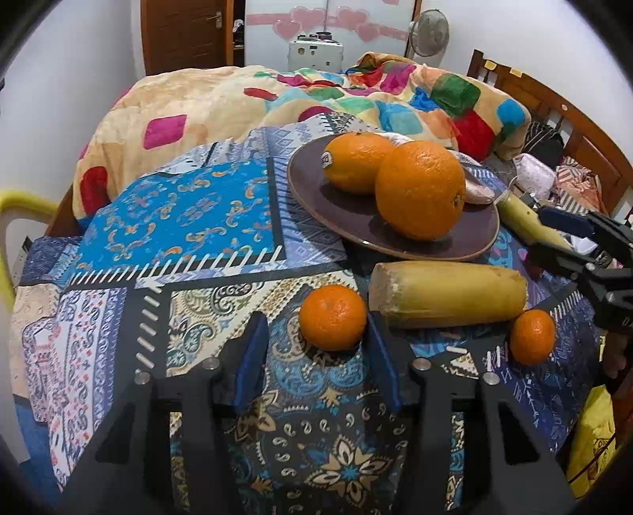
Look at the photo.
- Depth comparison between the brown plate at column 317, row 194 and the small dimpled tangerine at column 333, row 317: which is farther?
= brown plate
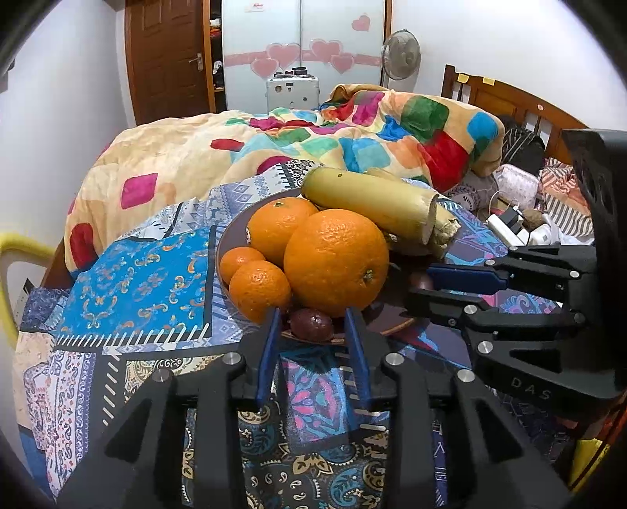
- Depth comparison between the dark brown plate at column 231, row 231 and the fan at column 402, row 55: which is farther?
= fan
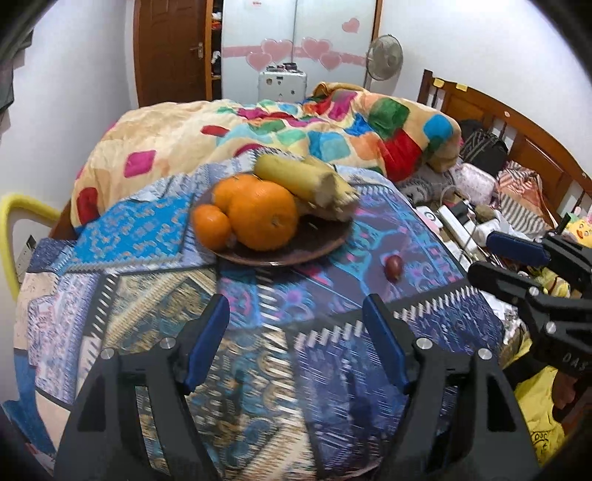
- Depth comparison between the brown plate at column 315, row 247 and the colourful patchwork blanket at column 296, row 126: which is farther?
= colourful patchwork blanket
